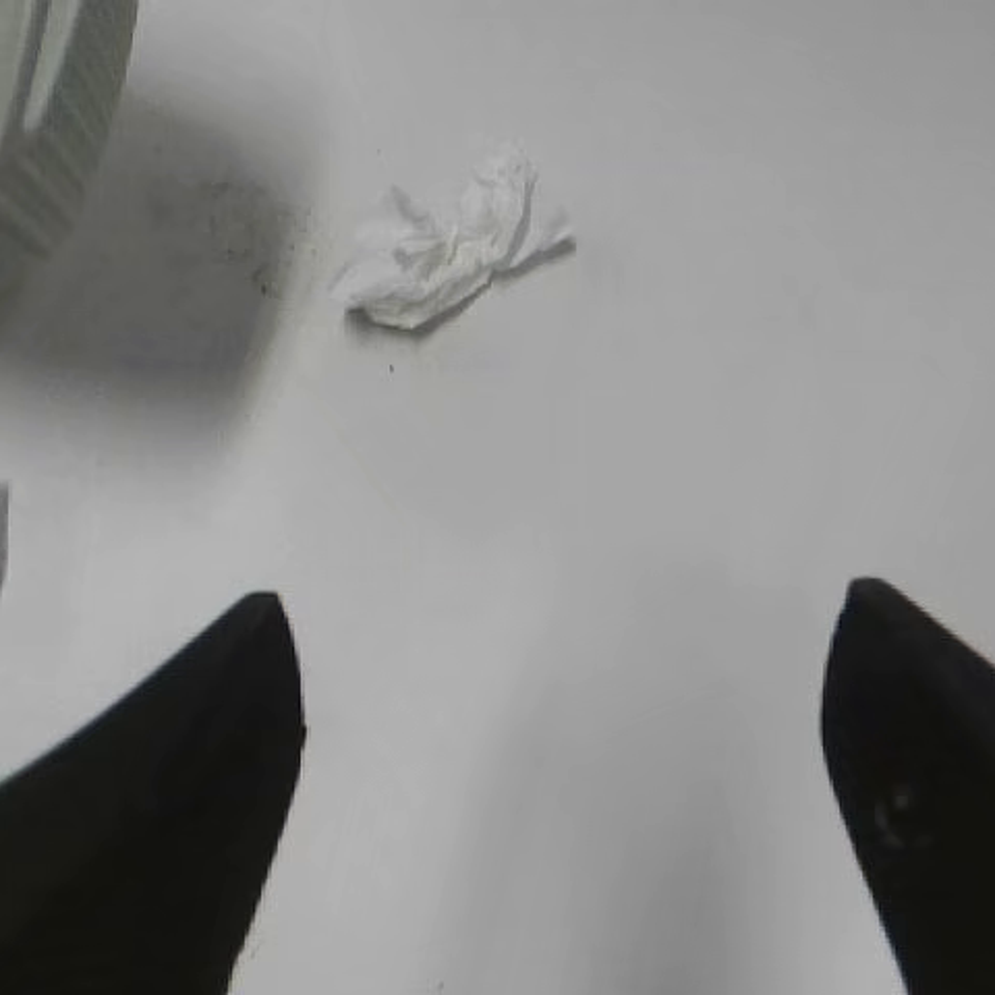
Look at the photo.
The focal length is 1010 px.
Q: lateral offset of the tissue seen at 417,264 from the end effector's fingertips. Left 5 centimetres.
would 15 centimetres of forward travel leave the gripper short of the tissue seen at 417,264 Yes.
